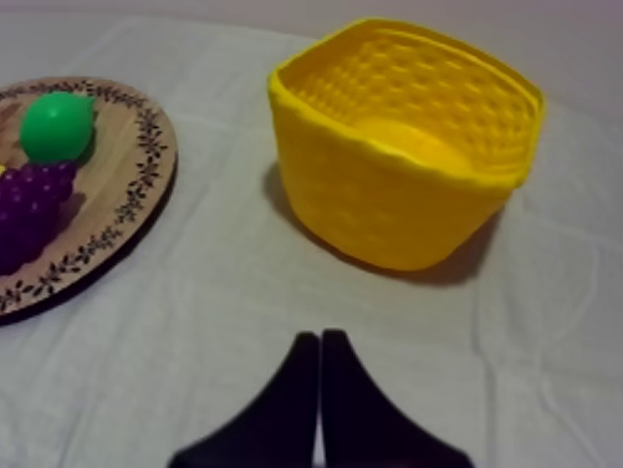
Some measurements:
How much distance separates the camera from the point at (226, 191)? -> 38.1 cm
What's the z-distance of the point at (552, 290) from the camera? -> 35.5 cm
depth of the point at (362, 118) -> 46.4 cm
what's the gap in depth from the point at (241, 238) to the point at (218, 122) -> 9.4 cm
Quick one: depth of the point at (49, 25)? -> 56.2 cm
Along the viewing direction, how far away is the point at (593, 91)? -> 58.5 cm
